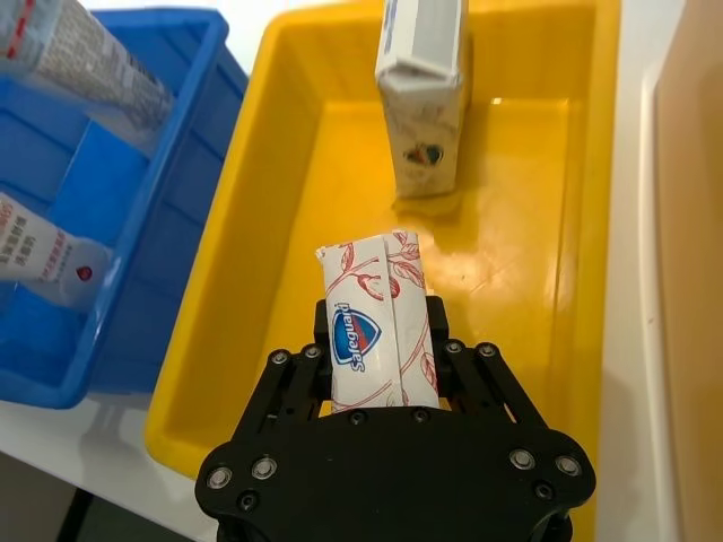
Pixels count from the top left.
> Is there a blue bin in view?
Yes, there's a blue bin on the left.
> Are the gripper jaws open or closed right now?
Closed on an item
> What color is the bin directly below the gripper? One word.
Yellow
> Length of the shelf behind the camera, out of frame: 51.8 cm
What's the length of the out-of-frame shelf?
51.8 cm
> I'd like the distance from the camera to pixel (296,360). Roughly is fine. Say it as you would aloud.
six inches
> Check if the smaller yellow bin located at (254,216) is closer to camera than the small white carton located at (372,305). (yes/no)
no
